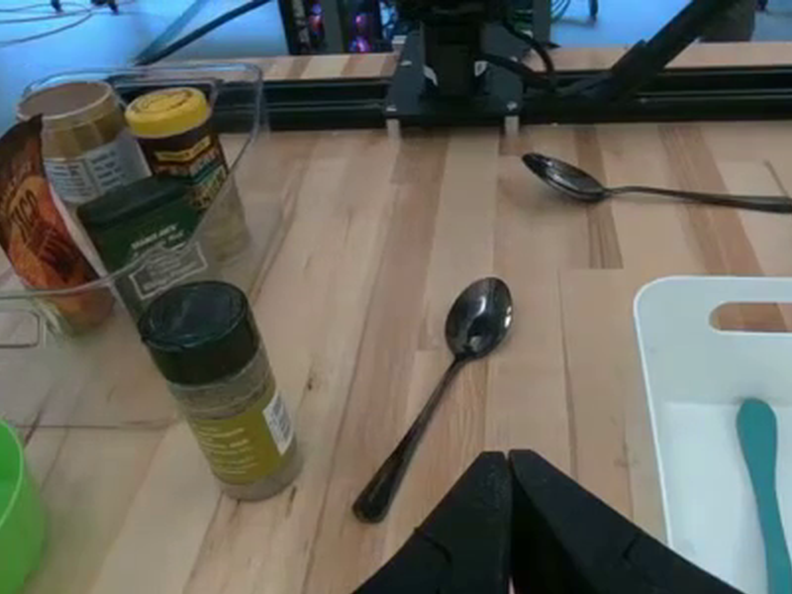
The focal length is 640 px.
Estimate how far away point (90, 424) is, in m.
0.360
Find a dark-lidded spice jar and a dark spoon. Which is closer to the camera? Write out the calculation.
Dark-lidded spice jar: at (198, 327), depth ≈ 25.2 cm
Dark spoon: at (480, 317), depth ≈ 37.8 cm
Comparison: 25.2 < 37.8
Closer to the camera: dark-lidded spice jar
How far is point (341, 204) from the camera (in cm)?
51.0
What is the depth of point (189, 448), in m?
0.344
